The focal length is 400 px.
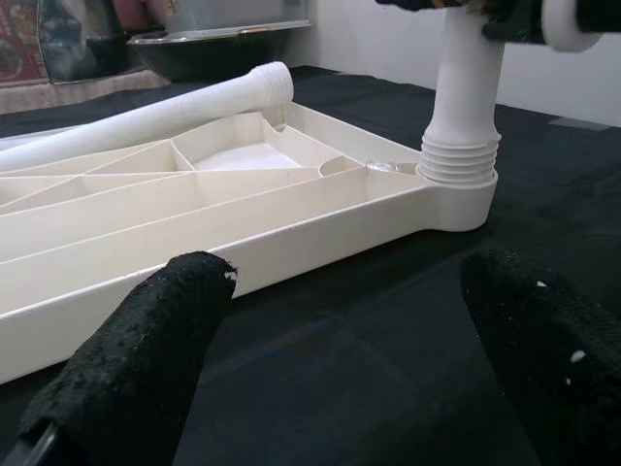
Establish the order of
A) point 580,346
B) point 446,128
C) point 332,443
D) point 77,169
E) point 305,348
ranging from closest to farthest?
point 580,346 → point 332,443 → point 305,348 → point 446,128 → point 77,169

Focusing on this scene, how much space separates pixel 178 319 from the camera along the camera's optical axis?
7.4 centimetres

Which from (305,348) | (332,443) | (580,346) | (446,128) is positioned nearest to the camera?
(580,346)

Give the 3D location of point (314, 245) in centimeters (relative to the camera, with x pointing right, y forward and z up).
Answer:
(0.3, 21.3, -0.6)

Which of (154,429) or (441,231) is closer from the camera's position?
(154,429)

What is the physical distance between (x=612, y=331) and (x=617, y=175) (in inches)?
12.83

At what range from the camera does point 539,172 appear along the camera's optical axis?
0.325 metres

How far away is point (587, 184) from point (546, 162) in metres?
0.050

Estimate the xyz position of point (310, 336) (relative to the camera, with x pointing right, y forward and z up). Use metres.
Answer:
(0.000, 0.179, -0.046)

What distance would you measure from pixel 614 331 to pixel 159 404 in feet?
0.247

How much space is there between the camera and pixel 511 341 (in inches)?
3.13

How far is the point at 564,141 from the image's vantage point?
38.7cm

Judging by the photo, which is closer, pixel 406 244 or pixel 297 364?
pixel 297 364

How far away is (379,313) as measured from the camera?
18.9 centimetres

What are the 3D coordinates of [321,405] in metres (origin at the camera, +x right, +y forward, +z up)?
(0.005, 0.150, -0.065)

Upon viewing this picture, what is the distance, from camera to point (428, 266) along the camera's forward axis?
8.64 inches

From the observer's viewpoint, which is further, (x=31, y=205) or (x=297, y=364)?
(x=31, y=205)

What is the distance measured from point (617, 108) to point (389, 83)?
0.351 metres

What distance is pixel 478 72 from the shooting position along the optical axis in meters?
0.215

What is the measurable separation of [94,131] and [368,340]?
1.040ft

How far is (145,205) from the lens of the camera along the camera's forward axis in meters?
0.257

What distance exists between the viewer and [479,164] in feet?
0.765

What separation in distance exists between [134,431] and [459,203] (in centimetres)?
22.2
